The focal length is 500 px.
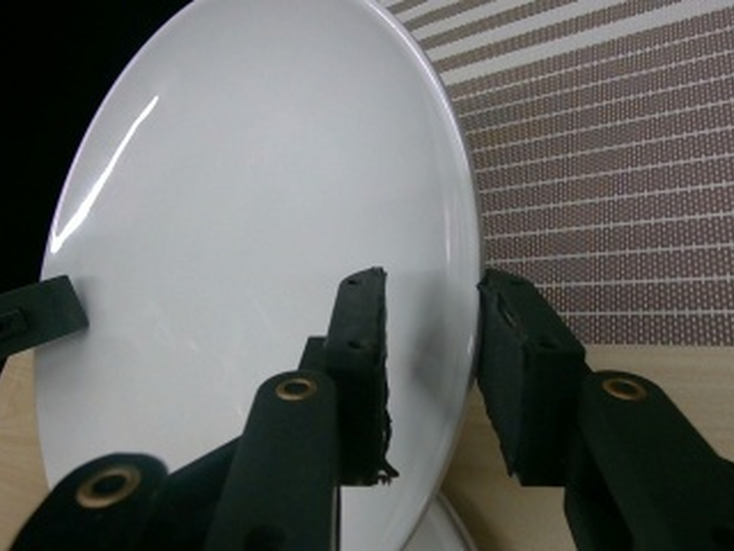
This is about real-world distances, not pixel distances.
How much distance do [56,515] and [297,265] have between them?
0.395ft

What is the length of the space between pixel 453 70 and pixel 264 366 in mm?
204

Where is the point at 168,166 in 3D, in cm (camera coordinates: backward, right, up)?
(-20.3, -7.9, 4.4)

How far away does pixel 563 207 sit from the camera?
21.5 cm

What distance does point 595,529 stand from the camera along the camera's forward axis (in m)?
0.063

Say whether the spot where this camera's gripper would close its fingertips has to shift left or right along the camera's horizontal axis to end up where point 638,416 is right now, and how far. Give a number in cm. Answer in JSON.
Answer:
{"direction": "right", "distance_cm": 2.1}

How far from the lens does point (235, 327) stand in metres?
0.183

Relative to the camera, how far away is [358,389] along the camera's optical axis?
0.074 m

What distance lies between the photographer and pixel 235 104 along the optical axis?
0.605 ft

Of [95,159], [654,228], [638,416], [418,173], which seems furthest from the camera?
[95,159]

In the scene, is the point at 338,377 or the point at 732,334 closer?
the point at 338,377

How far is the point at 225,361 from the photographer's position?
18.4 centimetres

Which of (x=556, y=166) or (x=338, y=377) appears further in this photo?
(x=556, y=166)

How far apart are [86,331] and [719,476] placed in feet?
0.728

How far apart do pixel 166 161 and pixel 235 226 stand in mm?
45

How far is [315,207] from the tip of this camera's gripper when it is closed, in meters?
0.068

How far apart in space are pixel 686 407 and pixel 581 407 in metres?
0.125

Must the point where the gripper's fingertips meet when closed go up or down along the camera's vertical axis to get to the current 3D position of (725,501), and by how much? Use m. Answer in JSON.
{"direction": "down", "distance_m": 0.016}

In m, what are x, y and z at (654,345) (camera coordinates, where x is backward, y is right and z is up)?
(-0.175, 0.104, -0.025)

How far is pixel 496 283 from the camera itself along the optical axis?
0.090 m

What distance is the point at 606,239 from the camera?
0.199 m

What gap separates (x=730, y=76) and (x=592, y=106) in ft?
0.174

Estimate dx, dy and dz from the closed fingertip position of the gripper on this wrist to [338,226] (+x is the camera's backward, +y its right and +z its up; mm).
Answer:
(-44, -22, 22)

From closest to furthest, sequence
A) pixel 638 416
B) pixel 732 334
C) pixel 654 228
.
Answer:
pixel 638 416 < pixel 732 334 < pixel 654 228

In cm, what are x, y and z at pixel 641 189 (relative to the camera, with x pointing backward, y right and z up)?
(-19.9, 11.2, 3.5)

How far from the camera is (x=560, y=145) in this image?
22.8cm

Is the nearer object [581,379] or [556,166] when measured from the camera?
[581,379]
